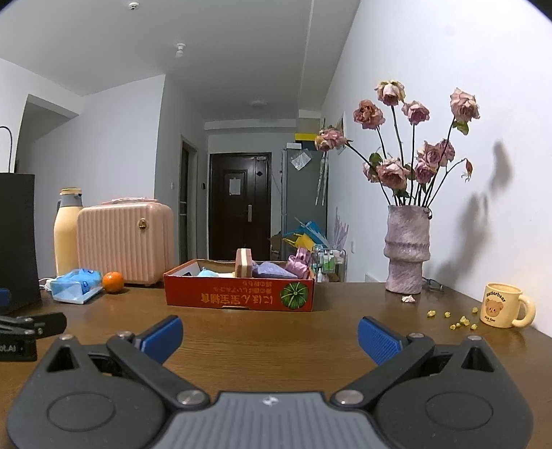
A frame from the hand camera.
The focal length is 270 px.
**Question:** Would you say point x=84, y=89 or point x=366, y=65 is farther from the camera?
**Answer:** point x=84, y=89

**Question:** Please determine whether point x=264, y=206 is closer to the camera than point x=326, y=212.
**Answer:** nope

**Question:** State how much farther from the camera point x=126, y=111 is than point x=368, y=85. (in meters) Number only.
**Answer:** 1.23

**Question:** I need the actual distance from point x=366, y=65 to point x=370, y=229, not the on-screen one. (in meters) Number only.
**Answer:** 1.13

**Question:** what depth is point x=370, y=229 at
(in meters) Number only.
**Answer:** 1.66

**Question:** Distance between point x=84, y=89 and point x=368, y=85 please
(in meters) Number only.
**Answer:** 3.45

